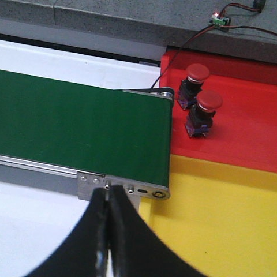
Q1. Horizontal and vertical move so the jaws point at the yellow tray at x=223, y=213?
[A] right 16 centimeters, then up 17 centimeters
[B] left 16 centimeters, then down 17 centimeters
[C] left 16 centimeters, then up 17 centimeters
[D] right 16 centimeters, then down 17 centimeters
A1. D

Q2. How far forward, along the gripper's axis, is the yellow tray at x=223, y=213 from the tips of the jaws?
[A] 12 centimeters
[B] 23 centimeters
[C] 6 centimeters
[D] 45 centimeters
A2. B

